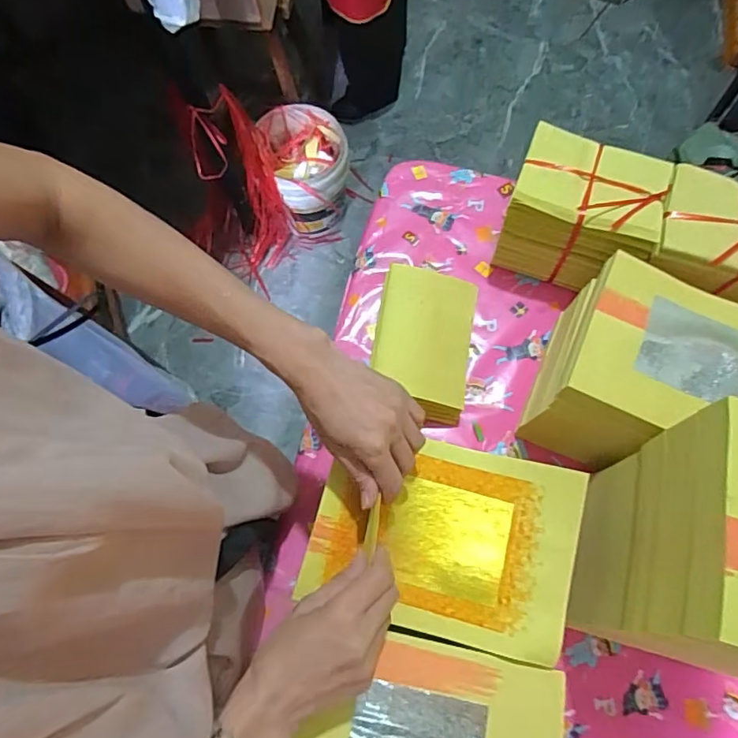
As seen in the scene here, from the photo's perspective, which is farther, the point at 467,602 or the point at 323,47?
the point at 323,47

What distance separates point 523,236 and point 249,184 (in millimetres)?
927

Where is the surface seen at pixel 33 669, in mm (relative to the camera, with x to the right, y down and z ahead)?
(-146, 131, 240)

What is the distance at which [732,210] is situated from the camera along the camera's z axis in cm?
55.0

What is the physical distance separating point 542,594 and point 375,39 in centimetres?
160.5

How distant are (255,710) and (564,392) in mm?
358

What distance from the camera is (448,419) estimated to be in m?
0.62

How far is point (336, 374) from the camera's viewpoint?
0.41m

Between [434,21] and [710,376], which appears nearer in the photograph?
[710,376]

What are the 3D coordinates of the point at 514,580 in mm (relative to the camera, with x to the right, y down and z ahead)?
(127, 183, 452)

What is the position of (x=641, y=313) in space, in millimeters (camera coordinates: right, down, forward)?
(270, -55, 502)

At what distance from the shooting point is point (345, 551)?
45.9cm

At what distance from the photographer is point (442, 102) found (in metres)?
1.65

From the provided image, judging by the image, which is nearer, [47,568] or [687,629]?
[47,568]

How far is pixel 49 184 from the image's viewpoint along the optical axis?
352 mm

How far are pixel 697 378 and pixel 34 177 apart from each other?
55.8 centimetres

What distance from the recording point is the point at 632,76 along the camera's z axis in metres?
1.61

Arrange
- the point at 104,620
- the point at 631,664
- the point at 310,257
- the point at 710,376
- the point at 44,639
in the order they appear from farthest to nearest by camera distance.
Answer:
the point at 310,257 > the point at 631,664 > the point at 710,376 > the point at 104,620 > the point at 44,639

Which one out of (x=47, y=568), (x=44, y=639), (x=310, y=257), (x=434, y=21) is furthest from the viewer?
(x=434, y=21)

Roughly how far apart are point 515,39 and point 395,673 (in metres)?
1.87

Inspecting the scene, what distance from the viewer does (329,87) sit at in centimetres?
166.2

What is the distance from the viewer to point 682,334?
0.49 meters

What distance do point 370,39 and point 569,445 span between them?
57.49 inches
